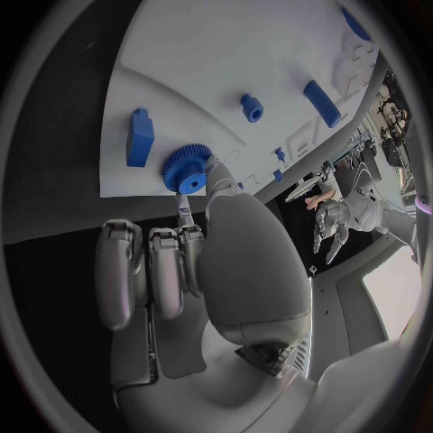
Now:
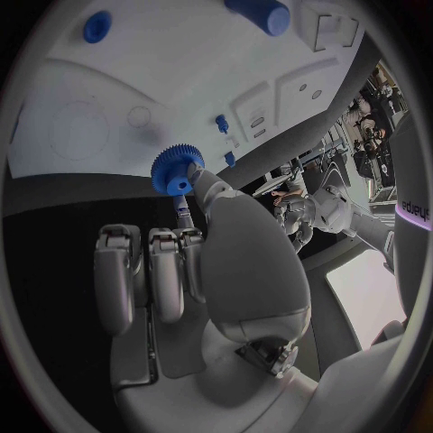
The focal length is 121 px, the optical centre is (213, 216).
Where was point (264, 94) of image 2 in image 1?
[309, 129]
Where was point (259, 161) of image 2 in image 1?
[297, 172]
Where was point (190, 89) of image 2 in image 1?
[267, 136]
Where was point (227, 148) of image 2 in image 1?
[276, 167]
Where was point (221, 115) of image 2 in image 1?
[279, 147]
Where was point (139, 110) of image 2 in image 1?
[232, 151]
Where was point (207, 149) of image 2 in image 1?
[264, 171]
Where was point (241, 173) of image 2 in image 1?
[280, 183]
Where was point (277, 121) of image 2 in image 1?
[315, 141]
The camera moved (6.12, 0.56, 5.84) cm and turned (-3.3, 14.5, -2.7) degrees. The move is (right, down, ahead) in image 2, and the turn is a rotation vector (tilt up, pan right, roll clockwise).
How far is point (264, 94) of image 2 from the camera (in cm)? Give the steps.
Match in image 1: (309, 129)
Lens distortion: too large to triangulate
Depth by eye ~ 11.7 cm
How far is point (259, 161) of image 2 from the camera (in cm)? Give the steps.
Match in image 1: (297, 172)
Lens distortion: too large to triangulate
Depth by eye ~ 39.8 cm
